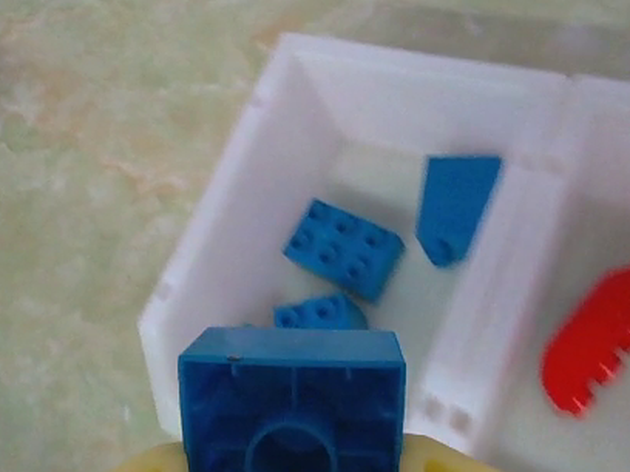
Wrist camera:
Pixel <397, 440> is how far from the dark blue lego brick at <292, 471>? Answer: 1.5 centimetres
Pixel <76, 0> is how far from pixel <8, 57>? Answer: 7.0 centimetres
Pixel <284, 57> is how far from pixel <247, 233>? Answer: 7.8 centimetres
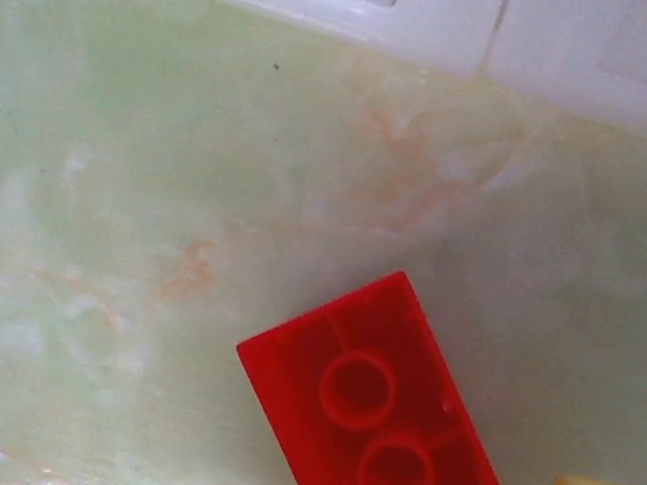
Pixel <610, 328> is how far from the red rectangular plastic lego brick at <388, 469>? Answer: 5.5 centimetres
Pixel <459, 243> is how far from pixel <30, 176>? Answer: 9.4 centimetres
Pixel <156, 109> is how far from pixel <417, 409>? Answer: 8.3 centimetres
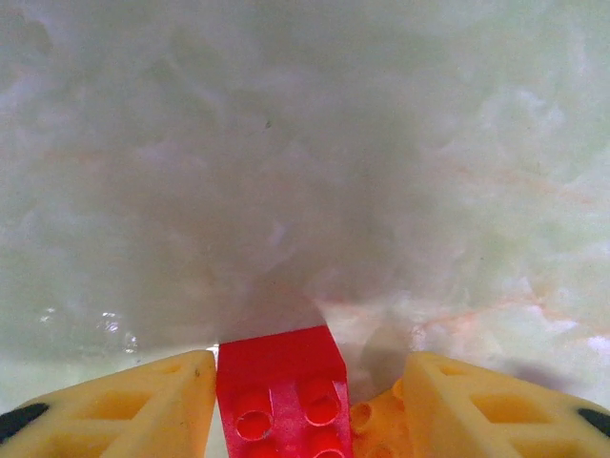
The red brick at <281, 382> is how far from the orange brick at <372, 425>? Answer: 3.8 centimetres
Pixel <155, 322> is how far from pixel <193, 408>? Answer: 3.0 centimetres
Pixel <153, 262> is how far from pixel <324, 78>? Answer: 6.3 centimetres
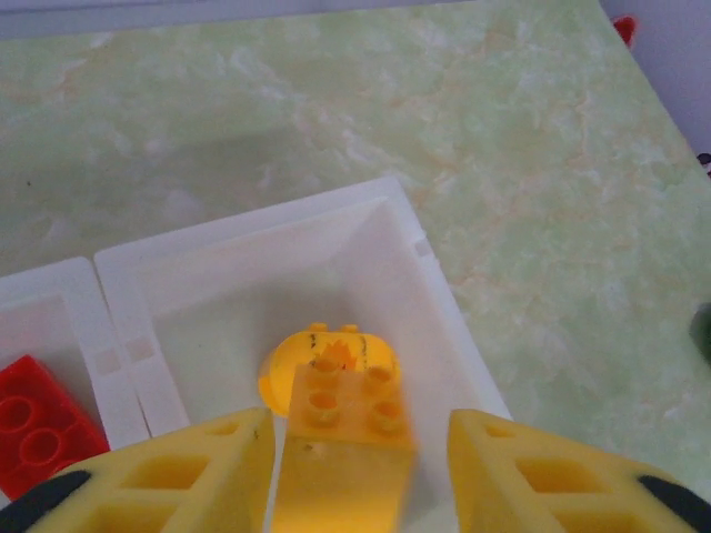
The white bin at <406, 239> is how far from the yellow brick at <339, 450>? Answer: 10.7 centimetres
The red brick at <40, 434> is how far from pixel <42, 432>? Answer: 0.1 centimetres
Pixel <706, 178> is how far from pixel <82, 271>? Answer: 51.4 centimetres
